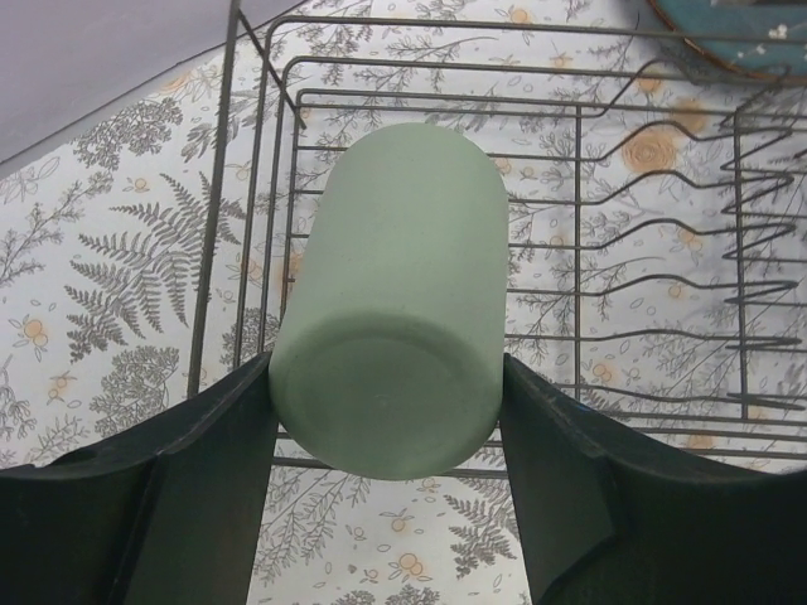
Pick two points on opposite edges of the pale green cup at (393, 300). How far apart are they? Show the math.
Actual size ≈ 5.9 cm
Edges: (291, 296), (505, 306)
Size in the image = √((505 − 291)² + (306 − 296)²) = 214 px
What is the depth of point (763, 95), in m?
0.361
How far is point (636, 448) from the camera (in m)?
0.078
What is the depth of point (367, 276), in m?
0.121
